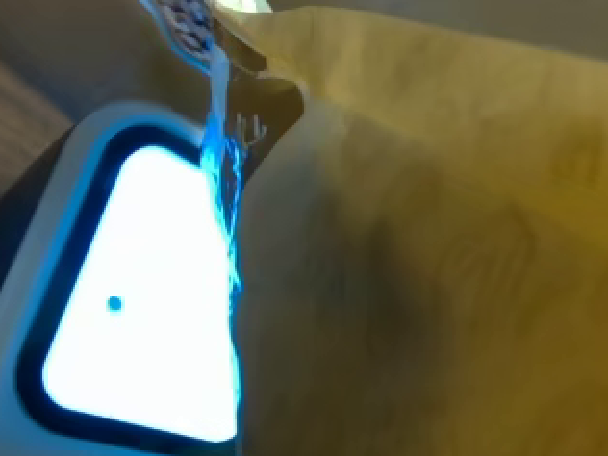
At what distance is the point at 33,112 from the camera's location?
0.258 meters

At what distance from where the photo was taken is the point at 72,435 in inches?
5.77

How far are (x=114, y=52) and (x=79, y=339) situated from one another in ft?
0.498

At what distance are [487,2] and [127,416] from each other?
6.79 inches

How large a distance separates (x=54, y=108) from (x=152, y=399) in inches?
5.84

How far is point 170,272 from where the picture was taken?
0.168 m

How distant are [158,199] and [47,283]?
34 millimetres

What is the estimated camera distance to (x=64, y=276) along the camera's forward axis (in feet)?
0.503

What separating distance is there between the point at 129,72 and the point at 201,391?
6.04 inches

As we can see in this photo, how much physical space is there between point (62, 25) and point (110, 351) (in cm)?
16.2

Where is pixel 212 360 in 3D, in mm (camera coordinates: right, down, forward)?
(-24, 36, 171)

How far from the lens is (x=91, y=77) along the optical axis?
27.8cm

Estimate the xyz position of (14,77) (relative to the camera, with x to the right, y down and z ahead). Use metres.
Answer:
(-0.106, -0.055, 0.259)

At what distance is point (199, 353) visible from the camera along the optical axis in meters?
0.169

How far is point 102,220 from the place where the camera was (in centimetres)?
16.0

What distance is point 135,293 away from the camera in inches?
6.34

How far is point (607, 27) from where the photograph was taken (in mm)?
203

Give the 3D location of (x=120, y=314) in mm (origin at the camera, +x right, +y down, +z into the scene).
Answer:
(-43, 21, 158)
